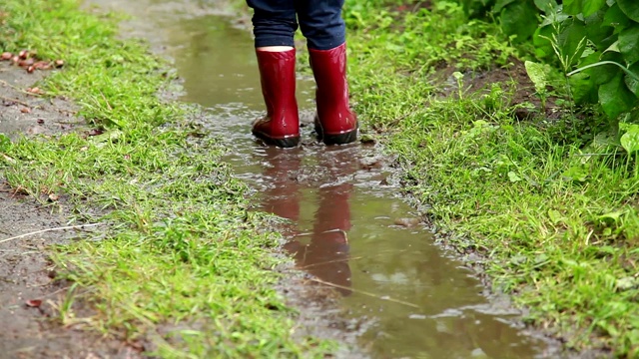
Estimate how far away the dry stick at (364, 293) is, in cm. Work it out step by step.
Endpoints: (310, 278), (419, 307)
True size ≈ 35.7 cm
Size in the image = √((419 - 310)² + (307 - 278)²) = 113 px
Focal length ≈ 1670 px
Distance from the camera = focal length × true size / size in the image = 1670 × 35.7 / 113 = 527.6 cm
